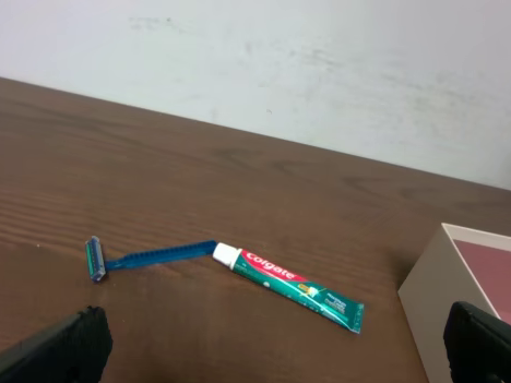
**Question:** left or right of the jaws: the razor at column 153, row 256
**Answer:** left

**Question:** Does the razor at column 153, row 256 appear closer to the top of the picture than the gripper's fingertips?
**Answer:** yes

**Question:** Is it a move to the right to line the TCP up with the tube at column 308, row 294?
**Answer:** yes

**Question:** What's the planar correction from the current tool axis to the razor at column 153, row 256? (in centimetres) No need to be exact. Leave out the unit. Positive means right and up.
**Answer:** (-11, -12)

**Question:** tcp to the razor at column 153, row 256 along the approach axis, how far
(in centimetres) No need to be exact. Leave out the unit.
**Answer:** 20

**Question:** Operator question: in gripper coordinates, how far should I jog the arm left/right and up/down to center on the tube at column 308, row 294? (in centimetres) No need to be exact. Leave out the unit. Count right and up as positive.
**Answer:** (3, -14)

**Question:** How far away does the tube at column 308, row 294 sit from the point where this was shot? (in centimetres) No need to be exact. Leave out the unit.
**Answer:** 31

